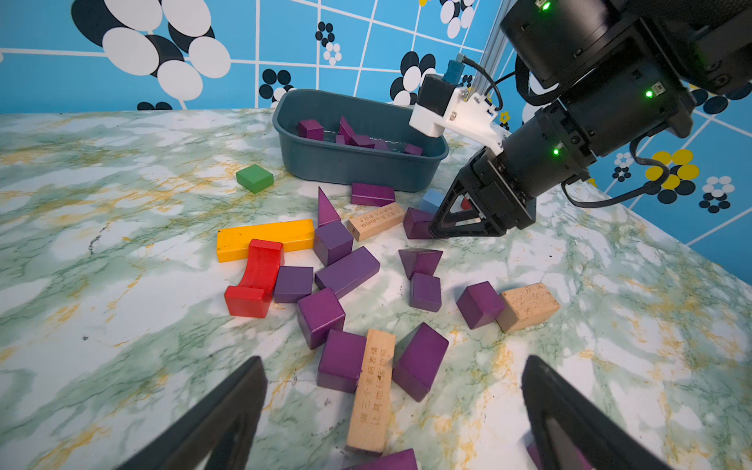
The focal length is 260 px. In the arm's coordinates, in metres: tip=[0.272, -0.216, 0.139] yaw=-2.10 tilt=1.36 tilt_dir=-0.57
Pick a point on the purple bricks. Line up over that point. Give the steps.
Purple bricks: pixel (346, 270)
Spot straight below the gripper: (349, 453)
Error right in the image: about -0.019 m
Error up in the image: about 0.133 m
Image right, in the arm's axes = (cos(yaw), sin(yaw)) = (cos(-2.10), sin(-2.10)) = (-0.505, -0.863)
Image up, in the arm's axes = (-sin(yaw), cos(yaw)) = (0.863, -0.505)
Move = error right * image right + error up * image up = -0.019 * (-0.505, -0.863) + 0.133 * (0.863, -0.505) = (0.124, -0.051) m
Target = tip + move = (0.272, -0.216) + (0.124, -0.051) = (0.396, -0.267) m
Length of the move = sqrt(0.124^2 + (-0.051)^2) = 0.134 m
Lined up already (within 0.02 m)? 0.134 >= 0.02, so no
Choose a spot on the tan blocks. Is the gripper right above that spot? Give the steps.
Tan blocks: pixel (370, 390)
Spot straight below the gripper: (349, 453)
Error right in the image: about 0.011 m
Error up in the image: about 0.034 m
Image right, in the arm's axes = (cos(yaw), sin(yaw)) = (cos(-2.10), sin(-2.10)) = (-0.505, -0.863)
Image up, in the arm's axes = (-sin(yaw), cos(yaw)) = (0.863, -0.505)
Move = error right * image right + error up * image up = 0.011 * (-0.505, -0.863) + 0.034 * (0.863, -0.505) = (0.024, -0.027) m
Target = tip + move = (0.272, -0.216) + (0.024, -0.027) = (0.296, -0.243) m
Length of the move = sqrt(0.024^2 + (-0.027)^2) = 0.036 m
Lined up (within 0.02 m)? 0.036 >= 0.02, so no
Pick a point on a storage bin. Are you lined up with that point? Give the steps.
Storage bin: pixel (354, 170)
Spot straight below the gripper: (349, 453)
Error right in the image: about -0.028 m
Error up in the image: about 0.276 m
Image right, in the arm's axes = (cos(yaw), sin(yaw)) = (cos(-2.10), sin(-2.10)) = (-0.505, -0.863)
Image up, in the arm's axes = (-sin(yaw), cos(yaw)) = (0.863, -0.505)
Move = error right * image right + error up * image up = -0.028 * (-0.505, -0.863) + 0.276 * (0.863, -0.505) = (0.252, -0.115) m
Target = tip + move = (0.272, -0.216) + (0.252, -0.115) = (0.524, -0.331) m
Length of the move = sqrt(0.252^2 + (-0.115)^2) = 0.277 m
Lined up (within 0.02 m)? 0.277 >= 0.02, so no
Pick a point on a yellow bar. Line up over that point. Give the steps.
Yellow bar: pixel (266, 233)
Spot straight below the gripper: (349, 453)
Error right in the image: about -0.106 m
Error up in the image: about 0.162 m
Image right, in the arm's axes = (cos(yaw), sin(yaw)) = (cos(-2.10), sin(-2.10)) = (-0.505, -0.863)
Image up, in the arm's axes = (-sin(yaw), cos(yaw)) = (0.863, -0.505)
Move = error right * image right + error up * image up = -0.106 * (-0.505, -0.863) + 0.162 * (0.863, -0.505) = (0.193, 0.010) m
Target = tip + move = (0.272, -0.216) + (0.193, 0.010) = (0.465, -0.206) m
Length of the move = sqrt(0.193^2 + 0.010^2) = 0.193 m
Lined up already (within 0.02 m)? 0.193 >= 0.02, so no
